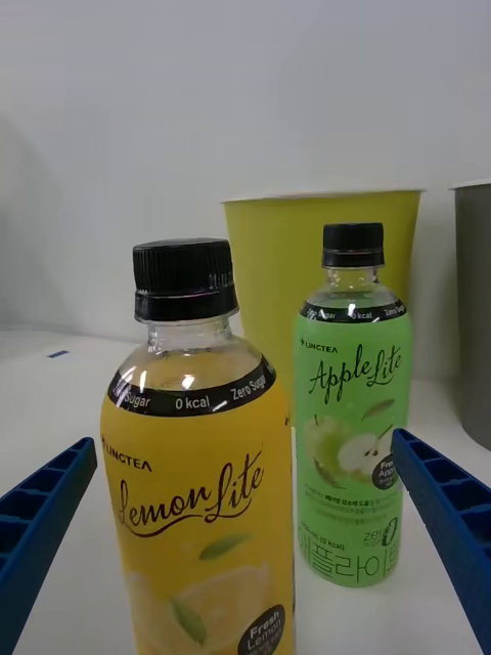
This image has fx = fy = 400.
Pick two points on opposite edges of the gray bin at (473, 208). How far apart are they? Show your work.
True size ≈ 23.0 cm
Opposite edges: (472, 183), (472, 438)
Size in the image = 438 − 183 = 255 px
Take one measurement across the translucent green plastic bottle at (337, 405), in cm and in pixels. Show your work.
True size ≈ 5.9 cm
Opposite edges: (296, 405), (407, 405)
Size in the image = 407 − 296 = 111 px
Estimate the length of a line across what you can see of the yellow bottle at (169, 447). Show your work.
True size ≈ 5.7 cm
Opposite edges: (103, 449), (290, 446)
Size in the image = √((290 − 103)² + (449 − 446)²) = 187 px
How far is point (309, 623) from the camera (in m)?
0.217
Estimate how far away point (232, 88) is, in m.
0.503
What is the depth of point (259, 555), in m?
0.123
